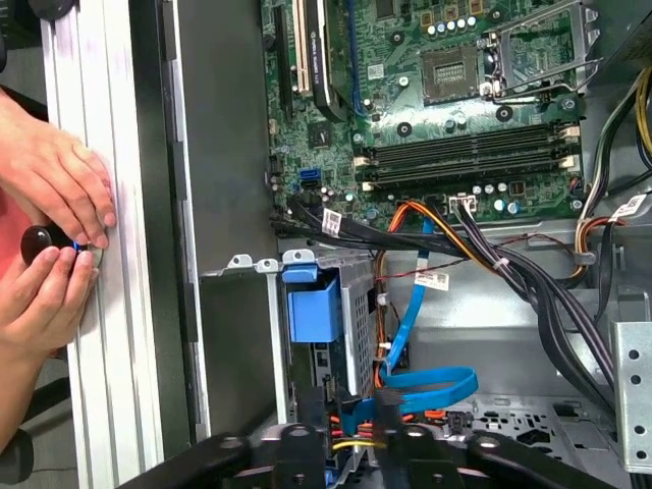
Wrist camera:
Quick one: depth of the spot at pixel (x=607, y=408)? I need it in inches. Around 7.6 in
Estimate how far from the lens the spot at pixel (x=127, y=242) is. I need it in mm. Around 444 mm
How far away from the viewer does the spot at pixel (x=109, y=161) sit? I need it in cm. Around 44.9 cm
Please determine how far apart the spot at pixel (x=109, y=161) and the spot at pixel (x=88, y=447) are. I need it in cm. Around 33.7 cm
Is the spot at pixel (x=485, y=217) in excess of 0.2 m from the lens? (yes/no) Yes
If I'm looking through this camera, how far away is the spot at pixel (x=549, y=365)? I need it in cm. Around 31.5 cm
